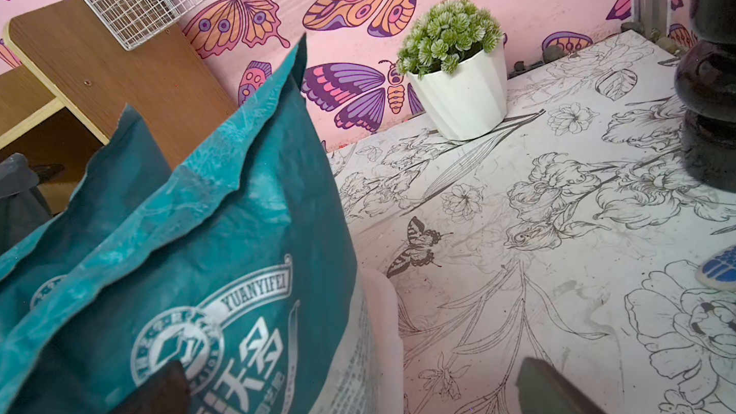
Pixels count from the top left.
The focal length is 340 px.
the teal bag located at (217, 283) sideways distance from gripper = left by 4.3 centimetres
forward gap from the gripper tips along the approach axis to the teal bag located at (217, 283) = 1.9 centimetres
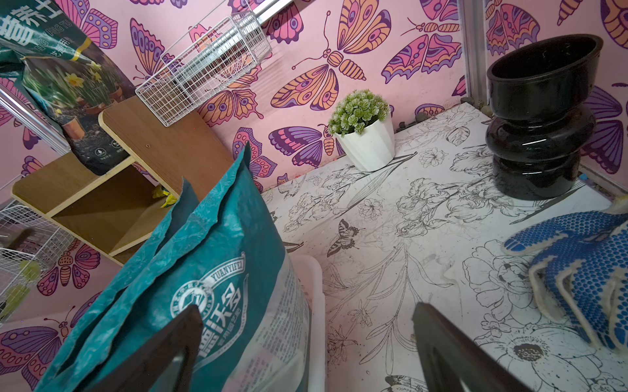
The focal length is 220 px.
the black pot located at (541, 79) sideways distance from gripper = right by 24.7 centimetres
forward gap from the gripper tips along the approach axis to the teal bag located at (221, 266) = 4.6 centimetres
